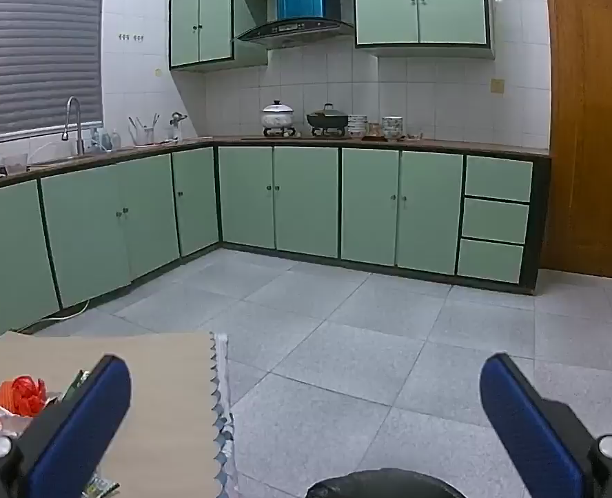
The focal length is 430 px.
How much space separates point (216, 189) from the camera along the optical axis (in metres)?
2.926

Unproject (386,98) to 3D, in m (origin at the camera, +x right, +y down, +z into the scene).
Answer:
(0.547, -1.012, 2.706)

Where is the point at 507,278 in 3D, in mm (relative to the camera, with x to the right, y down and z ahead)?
(1120, 166, 2169)

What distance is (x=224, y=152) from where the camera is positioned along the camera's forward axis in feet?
9.227

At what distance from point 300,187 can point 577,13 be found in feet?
7.101

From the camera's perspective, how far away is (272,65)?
3011 millimetres

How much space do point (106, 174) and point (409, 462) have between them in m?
1.966

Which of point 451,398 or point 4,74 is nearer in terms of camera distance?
point 451,398

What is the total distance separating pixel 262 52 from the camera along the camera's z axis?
2922 mm

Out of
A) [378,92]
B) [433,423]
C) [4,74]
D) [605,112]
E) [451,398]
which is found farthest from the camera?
[378,92]

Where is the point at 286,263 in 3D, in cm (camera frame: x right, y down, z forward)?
(-12.5, 9.5, 271.5)

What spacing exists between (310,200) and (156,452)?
85.67 inches

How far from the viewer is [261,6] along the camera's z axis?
9.254ft

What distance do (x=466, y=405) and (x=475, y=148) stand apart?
134.6cm

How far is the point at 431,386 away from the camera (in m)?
1.467

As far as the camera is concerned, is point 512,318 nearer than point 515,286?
Yes

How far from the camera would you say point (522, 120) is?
7.699 feet

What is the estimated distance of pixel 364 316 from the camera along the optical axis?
201.0 centimetres

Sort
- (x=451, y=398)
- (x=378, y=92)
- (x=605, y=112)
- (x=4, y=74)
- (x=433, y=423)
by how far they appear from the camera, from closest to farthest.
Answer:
(x=433, y=423) < (x=451, y=398) < (x=4, y=74) < (x=605, y=112) < (x=378, y=92)

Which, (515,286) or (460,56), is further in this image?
(460,56)

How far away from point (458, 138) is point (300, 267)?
1326mm

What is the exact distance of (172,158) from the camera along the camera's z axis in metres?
2.492

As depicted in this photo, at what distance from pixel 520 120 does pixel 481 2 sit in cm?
81.2
